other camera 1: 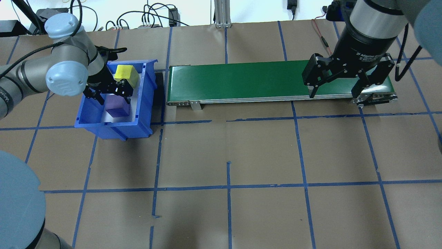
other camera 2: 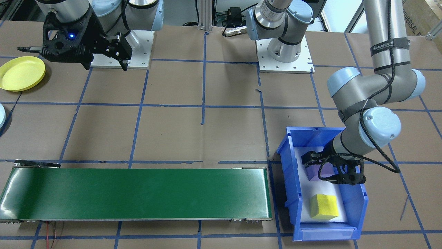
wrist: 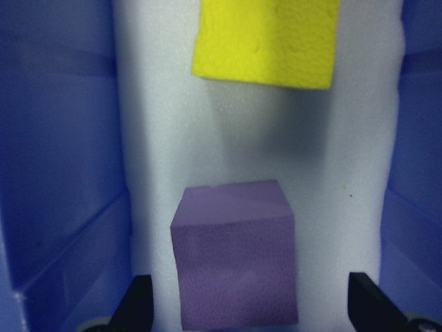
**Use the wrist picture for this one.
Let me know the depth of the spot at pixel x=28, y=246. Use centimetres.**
11.7

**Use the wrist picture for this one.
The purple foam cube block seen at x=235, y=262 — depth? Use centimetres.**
15.1

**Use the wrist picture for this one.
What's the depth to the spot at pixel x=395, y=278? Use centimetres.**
19.6

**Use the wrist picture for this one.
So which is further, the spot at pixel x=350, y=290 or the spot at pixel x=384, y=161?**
spot at pixel x=384, y=161

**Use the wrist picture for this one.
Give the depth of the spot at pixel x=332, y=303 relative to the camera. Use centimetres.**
21.9

